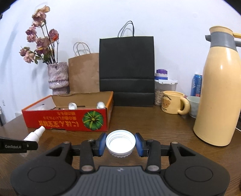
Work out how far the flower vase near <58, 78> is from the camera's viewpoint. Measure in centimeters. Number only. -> 53.8
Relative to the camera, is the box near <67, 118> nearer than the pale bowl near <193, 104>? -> yes
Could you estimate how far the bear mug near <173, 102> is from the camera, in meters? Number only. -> 0.404
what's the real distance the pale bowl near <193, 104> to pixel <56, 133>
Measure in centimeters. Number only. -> 47.6
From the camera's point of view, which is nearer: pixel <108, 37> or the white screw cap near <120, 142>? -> white screw cap near <120, 142>
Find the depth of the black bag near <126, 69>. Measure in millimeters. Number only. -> 476
